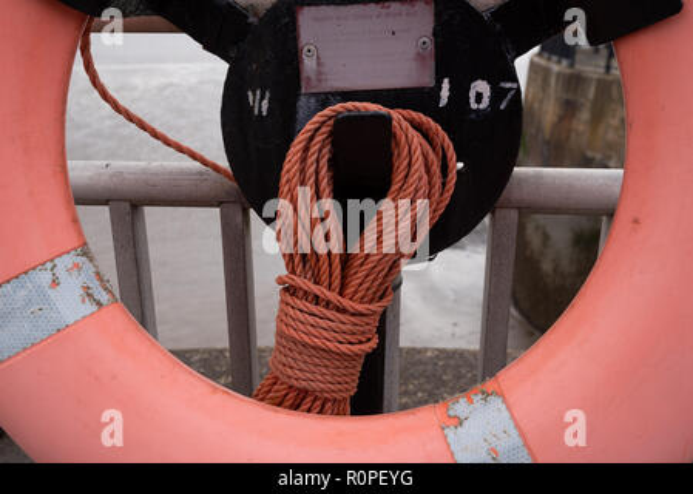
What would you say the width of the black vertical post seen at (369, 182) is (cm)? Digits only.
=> 5.6
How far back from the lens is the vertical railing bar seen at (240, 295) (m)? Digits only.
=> 0.928
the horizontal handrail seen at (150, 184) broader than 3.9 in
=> No
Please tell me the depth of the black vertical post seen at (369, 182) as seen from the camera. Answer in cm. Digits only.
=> 71.7
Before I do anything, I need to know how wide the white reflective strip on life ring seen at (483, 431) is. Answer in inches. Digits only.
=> 2.3
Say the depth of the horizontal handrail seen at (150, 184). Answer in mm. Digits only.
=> 889
